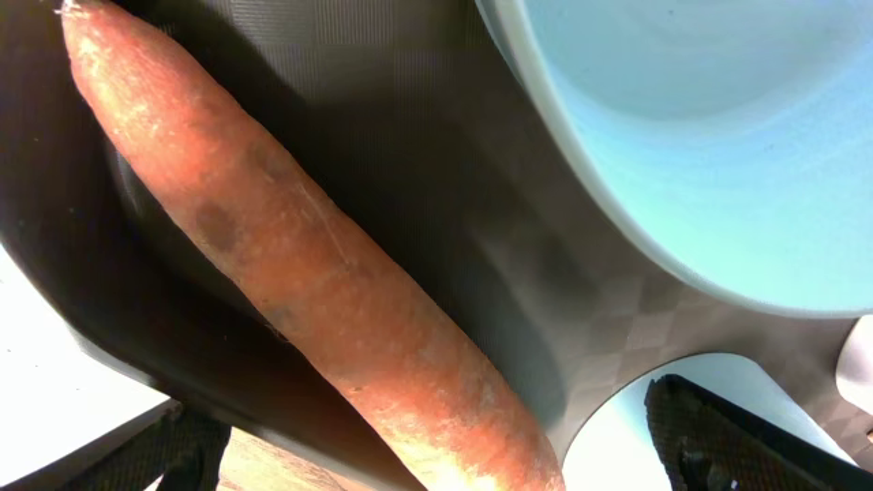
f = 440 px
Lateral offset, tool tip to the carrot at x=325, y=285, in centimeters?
2 cm to the left
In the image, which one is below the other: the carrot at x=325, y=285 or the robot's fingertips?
the robot's fingertips
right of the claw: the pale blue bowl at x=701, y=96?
yes
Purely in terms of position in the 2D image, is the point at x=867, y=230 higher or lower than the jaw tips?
higher
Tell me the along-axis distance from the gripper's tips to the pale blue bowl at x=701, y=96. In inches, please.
roughly 1 in
